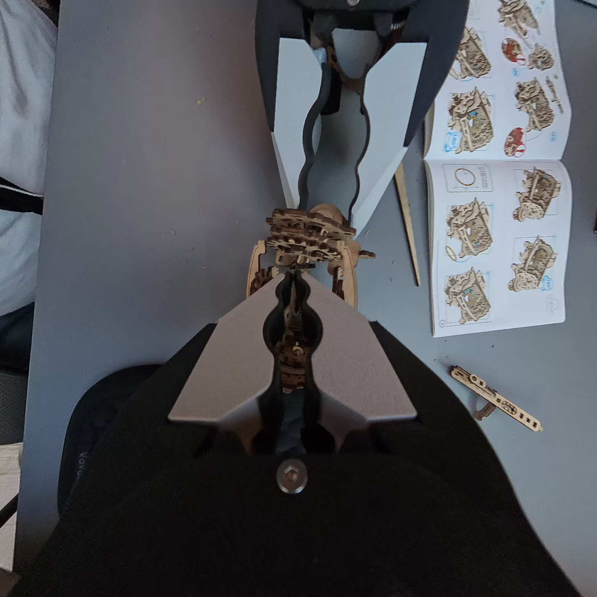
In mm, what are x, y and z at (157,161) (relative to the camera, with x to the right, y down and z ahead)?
(-100, -97, 180)

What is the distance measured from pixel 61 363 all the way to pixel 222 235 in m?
0.139

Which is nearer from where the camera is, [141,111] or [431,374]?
[431,374]

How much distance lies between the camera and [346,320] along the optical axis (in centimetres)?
9.8

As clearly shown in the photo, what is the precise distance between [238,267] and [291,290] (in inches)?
2.71

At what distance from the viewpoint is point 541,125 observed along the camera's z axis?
0.741 ft

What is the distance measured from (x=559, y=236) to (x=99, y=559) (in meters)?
0.351

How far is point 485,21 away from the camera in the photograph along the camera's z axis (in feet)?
0.710

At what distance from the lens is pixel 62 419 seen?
175mm

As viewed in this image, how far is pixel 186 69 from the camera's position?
0.596 feet

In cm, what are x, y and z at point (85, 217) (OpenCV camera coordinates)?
(-14.5, -5.5, 17.3)

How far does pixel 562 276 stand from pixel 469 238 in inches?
4.32

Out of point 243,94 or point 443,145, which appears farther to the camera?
point 443,145

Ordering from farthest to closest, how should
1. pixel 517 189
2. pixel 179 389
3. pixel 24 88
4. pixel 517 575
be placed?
pixel 517 189
pixel 24 88
pixel 179 389
pixel 517 575

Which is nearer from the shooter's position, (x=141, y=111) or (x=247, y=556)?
(x=247, y=556)

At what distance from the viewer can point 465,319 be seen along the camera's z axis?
0.753ft

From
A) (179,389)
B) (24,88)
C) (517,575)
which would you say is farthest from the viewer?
(24,88)

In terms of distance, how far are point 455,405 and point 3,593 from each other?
0.296 m

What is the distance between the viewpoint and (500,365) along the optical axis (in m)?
0.239

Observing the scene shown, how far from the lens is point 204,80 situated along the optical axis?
184mm

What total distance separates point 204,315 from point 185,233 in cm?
6.2

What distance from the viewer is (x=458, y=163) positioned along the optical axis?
222mm

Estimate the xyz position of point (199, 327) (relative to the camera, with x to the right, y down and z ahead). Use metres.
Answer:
(-0.074, 0.022, 0.189)
